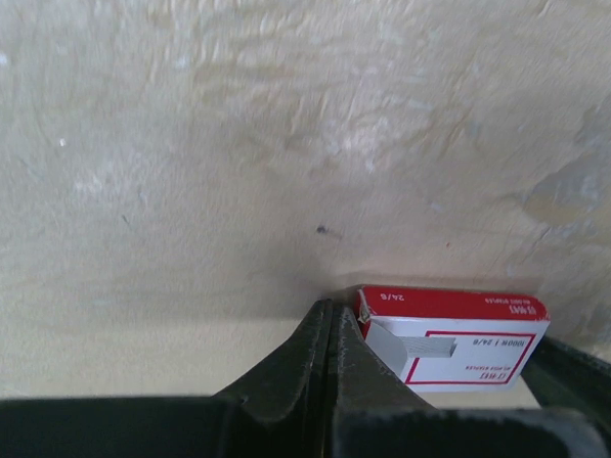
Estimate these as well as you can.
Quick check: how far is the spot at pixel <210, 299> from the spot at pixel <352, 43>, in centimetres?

8.6 centimetres.

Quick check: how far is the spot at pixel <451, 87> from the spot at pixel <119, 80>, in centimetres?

8.0 centimetres.

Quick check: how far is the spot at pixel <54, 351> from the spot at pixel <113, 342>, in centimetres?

1.8 centimetres.

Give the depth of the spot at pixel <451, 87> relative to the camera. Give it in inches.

4.4 inches.

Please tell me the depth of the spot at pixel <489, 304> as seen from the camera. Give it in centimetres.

14.6 centimetres.

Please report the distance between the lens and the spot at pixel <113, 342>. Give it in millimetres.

147 millimetres.

